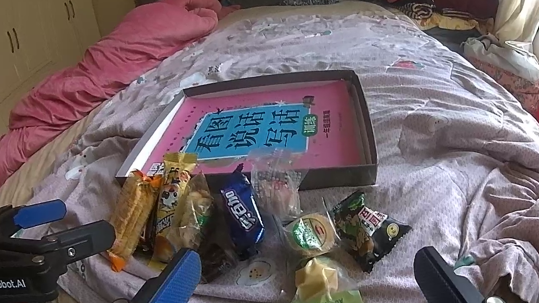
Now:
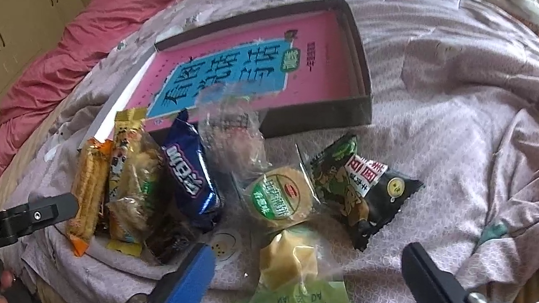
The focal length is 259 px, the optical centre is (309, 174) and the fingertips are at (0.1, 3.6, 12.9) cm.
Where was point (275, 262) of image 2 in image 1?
[309, 279]
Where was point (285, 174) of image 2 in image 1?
[316, 218]
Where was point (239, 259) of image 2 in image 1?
[275, 279]
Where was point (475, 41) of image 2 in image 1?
[460, 113]
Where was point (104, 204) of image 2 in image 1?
[149, 229]
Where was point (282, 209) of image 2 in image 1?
[313, 242]
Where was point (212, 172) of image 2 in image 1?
[260, 213]
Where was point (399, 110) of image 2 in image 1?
[396, 173]
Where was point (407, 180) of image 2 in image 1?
[400, 225]
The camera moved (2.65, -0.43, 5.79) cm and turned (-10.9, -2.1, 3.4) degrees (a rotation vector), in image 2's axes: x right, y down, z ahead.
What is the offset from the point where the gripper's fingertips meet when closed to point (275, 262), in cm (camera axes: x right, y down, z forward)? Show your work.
In image 1: (309, 279)
Lens distortion: small
With the camera's turn undone = (309, 279) rotated by (10.9, 2.1, -3.4) degrees = (323, 225)
Disparity in x = 323 − 275 = 48 px
Pixels from centre = 323 − 309 = 14 px
Depth = (focal length × move right − pixels from centre × move ahead) / disparity = (259 × 2.65 − 14 × 5.79) / 48 = (686.35 − 81.06) / 48 = 605.29 / 48 = 12.6 cm
Right of the camera ≈ -1.7 cm
Down from the camera ≈ 4.5 cm
Offset = (right, down, depth) − fingertips = (-1.7, 4.5, 12.6) − (0.1, 3.6, 12.9) = (-1.8, 0.9, -0.3) cm
Between the fingers? yes
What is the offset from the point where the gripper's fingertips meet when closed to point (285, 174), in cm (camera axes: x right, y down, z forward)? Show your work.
In image 1: (316, 218)
Lens distortion: small
With the camera's turn undone = (316, 218) rotated by (10.9, 2.1, -3.4) degrees = (326, 168)
Disparity in x = 326 − 285 = 41 px
Pixels from centre = 326 − 309 = 17 px
Depth = (focal length × move right − pixels from centre × move ahead) / disparity = (259 × 2.65 − 17 × 5.79) / 41 = (686.35 − 98.43) / 41 = 587.92 / 41 = 14.3 cm
Right of the camera = (x − centre x) × depth / focal length = (285 − 309) × 14.3 / 259 = -1.3 cm
Down from the camera = (y − centre y) × depth / focal length = (174 − 174) × 14.3 / 259 = 0.0 cm
Offset = (right, down, depth) − fingertips = (-1.3, 0.0, 14.3) − (0.1, 3.6, 12.9) = (-1.4, -3.6, 1.4) cm
Between the fingers? no
